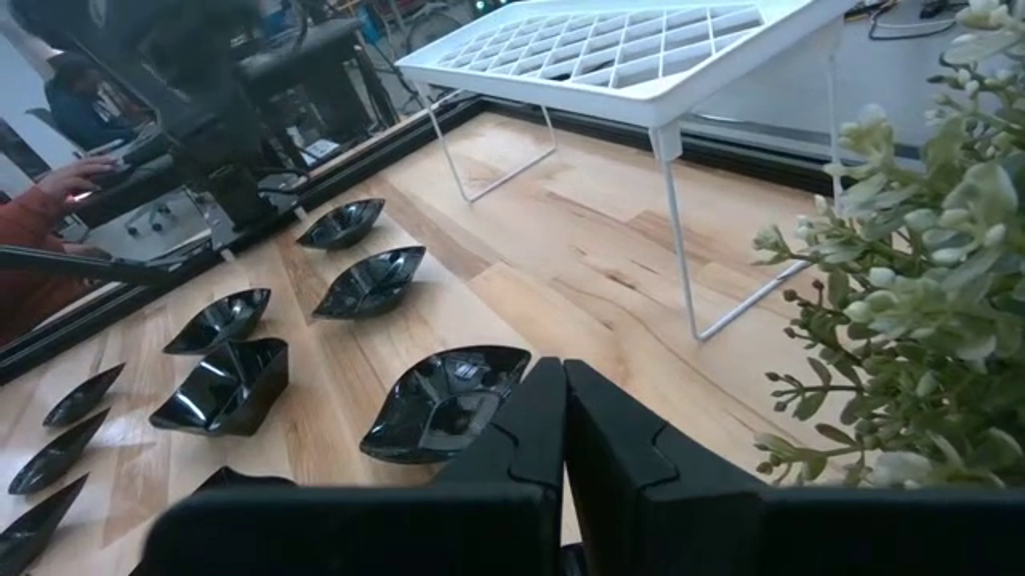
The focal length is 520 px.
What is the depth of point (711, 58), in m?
0.221
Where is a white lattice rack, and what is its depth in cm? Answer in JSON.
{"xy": [625, 61], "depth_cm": 28.4}
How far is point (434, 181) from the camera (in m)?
0.646
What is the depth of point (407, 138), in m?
0.796
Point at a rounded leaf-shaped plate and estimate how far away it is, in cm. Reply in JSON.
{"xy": [226, 320], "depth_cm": 51.9}
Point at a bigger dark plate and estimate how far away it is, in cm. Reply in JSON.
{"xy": [218, 405], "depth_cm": 41.0}
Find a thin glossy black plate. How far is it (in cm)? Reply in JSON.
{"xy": [446, 397], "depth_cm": 30.9}
